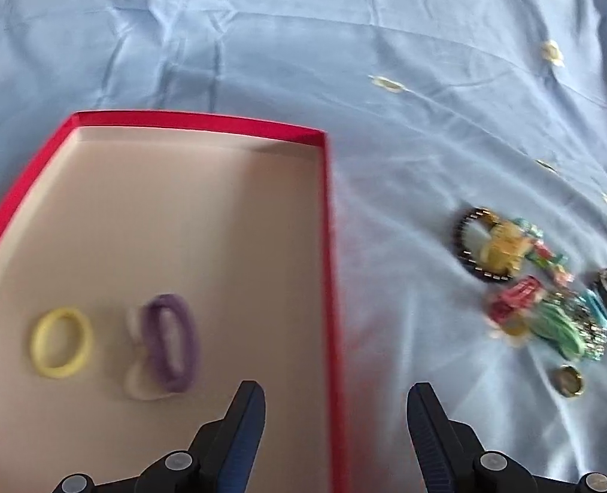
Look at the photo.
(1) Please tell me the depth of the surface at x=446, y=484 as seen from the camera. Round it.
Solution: ~6 cm
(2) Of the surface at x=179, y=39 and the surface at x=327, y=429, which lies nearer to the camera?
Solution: the surface at x=327, y=429
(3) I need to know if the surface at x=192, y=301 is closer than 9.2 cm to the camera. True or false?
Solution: false
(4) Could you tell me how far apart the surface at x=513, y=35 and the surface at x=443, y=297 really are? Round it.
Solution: ~50 cm
